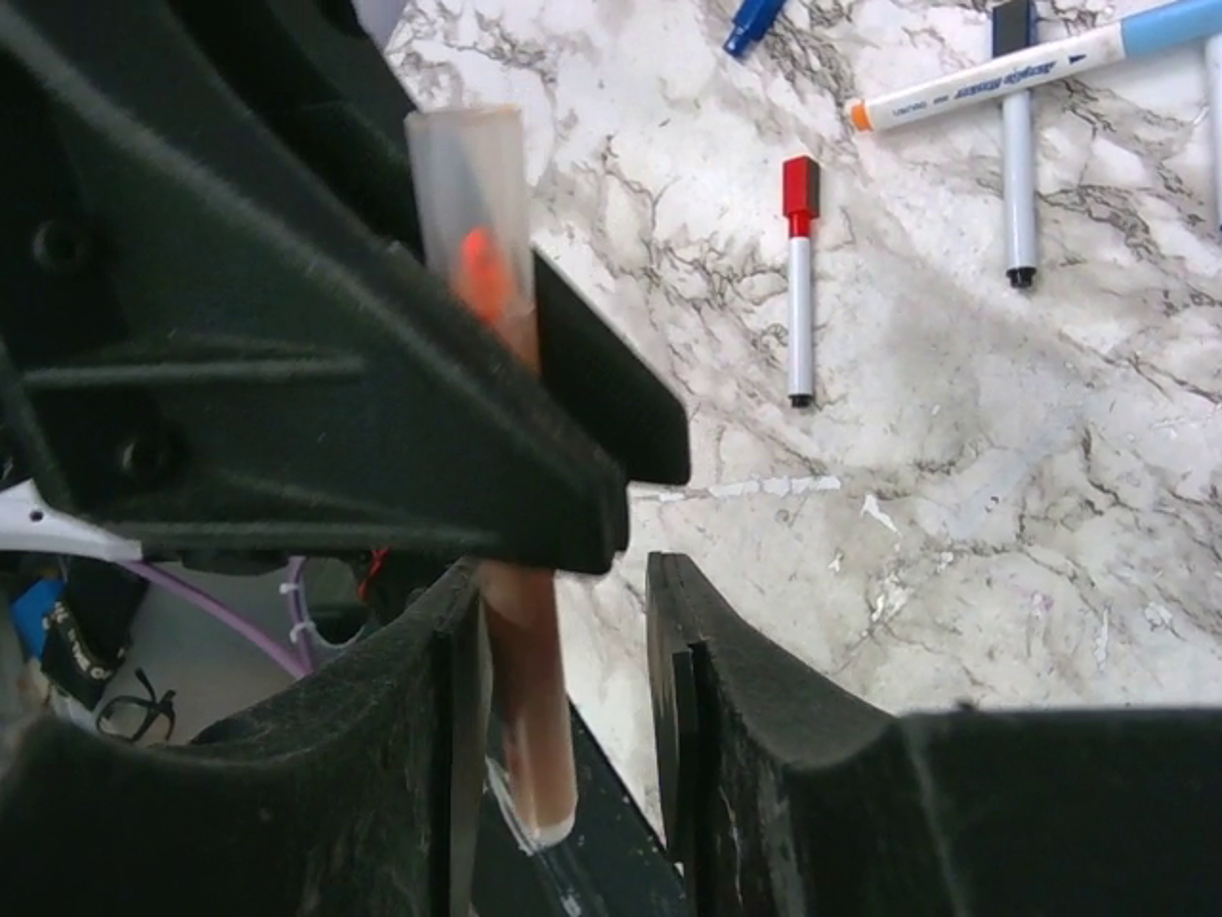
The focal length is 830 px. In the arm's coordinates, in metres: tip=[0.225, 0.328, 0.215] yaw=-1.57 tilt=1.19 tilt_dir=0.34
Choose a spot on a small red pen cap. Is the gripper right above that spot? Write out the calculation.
Small red pen cap: at (800, 170)
Spot straight below the gripper: (575, 566)
Gap right in the picture ~ -0.037 m, ignoring height (the point only appears right of the landing spot because of the viewpoint)
Gap up in the picture ~ 0.173 m
Picture right, in the arm's axes = (cos(yaw), sin(yaw)) = (cos(-1.57), sin(-1.57)) = (0.001, -1.000)
Picture up, in the arm's axes = (-sin(yaw), cos(yaw)) = (1.000, 0.001)
Move = gap right * picture right + gap up * picture up = -0.037 * (0.001, -1.000) + 0.173 * (1.000, 0.001) = (0.173, 0.037) m
Goal = tip + move = (0.225, 0.328) + (0.173, 0.037) = (0.398, 0.365) m
Distance to move = sqrt(0.173**2 + 0.037**2) = 0.177 m
Lined up (within 0.02 m)? 0.177 >= 0.02, so no
